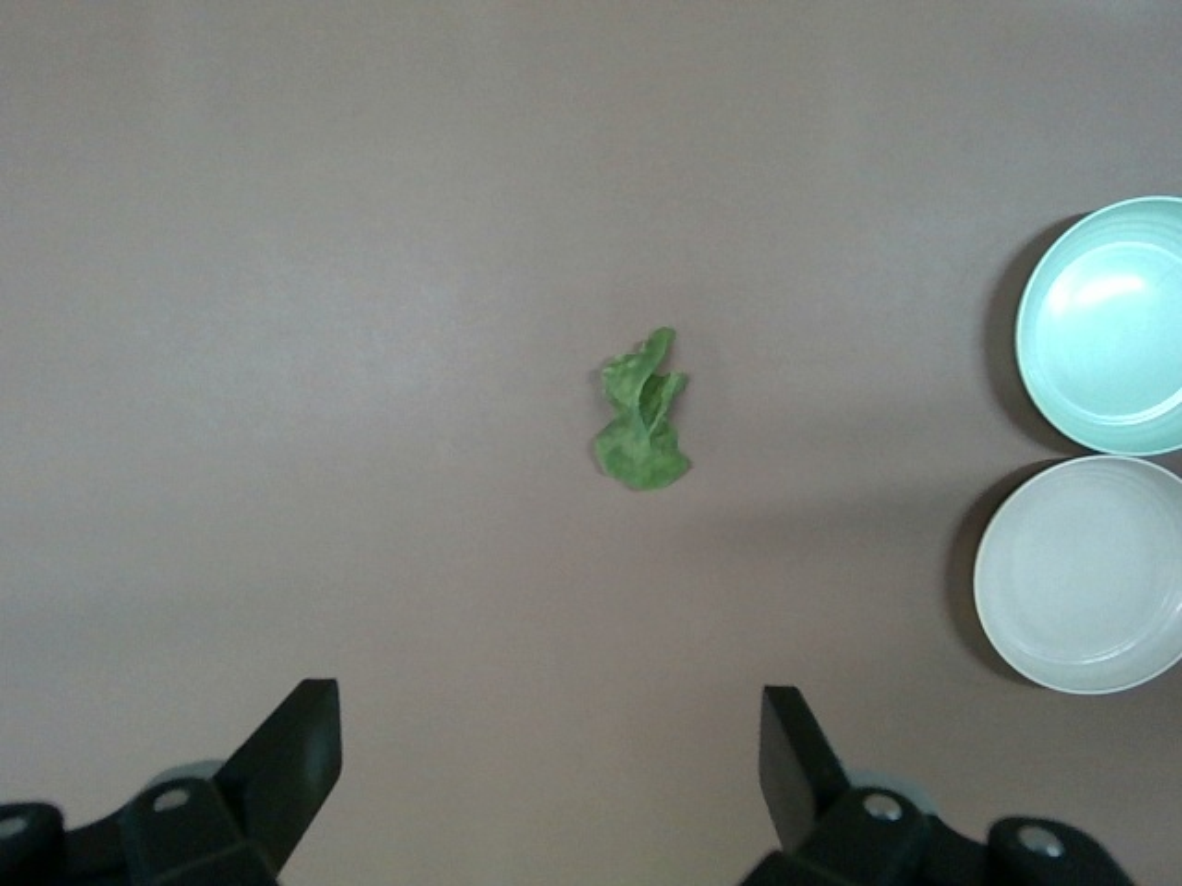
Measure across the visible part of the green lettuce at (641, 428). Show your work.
True size ≈ 11.4 cm
Edge pixels: (641, 346), (641, 490)
Apparent size = 490 - 346 = 144 px
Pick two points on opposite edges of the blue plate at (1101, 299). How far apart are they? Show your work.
True size ≈ 18.4 cm
Edge pixels: (1098, 211), (1098, 449)
Apparent size = 449 - 211 = 238 px
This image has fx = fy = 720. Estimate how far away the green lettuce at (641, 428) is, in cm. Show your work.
Distance = focal length * true size / apparent size = 720 * 11.4 / 144 = 57.0 cm
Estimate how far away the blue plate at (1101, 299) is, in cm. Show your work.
Distance = focal length * true size / apparent size = 720 * 18.4 / 238 = 55.7 cm
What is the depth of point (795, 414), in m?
0.58
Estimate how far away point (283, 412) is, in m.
0.59
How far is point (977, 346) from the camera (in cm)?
57.5
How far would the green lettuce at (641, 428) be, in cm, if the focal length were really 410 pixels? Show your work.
Distance = focal length * true size / apparent size = 410 * 11.4 / 144 = 32.5 cm
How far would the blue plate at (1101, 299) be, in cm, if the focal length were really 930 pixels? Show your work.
Distance = focal length * true size / apparent size = 930 * 18.4 / 238 = 71.9 cm
